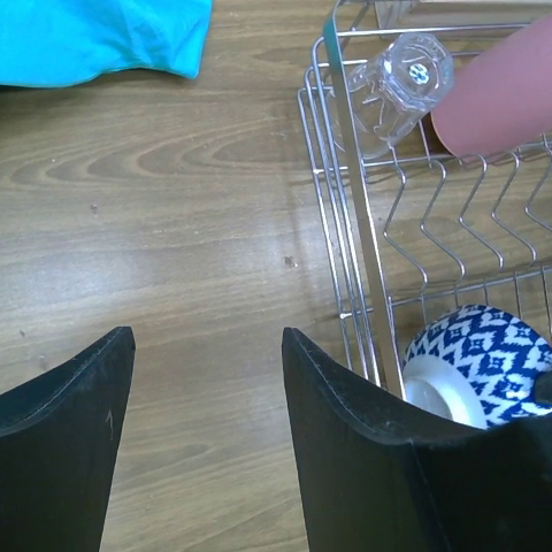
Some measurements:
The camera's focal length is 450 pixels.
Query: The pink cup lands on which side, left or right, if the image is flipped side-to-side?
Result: left
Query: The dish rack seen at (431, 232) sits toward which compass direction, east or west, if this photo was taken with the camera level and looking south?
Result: west
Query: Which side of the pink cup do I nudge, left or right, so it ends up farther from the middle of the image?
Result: left
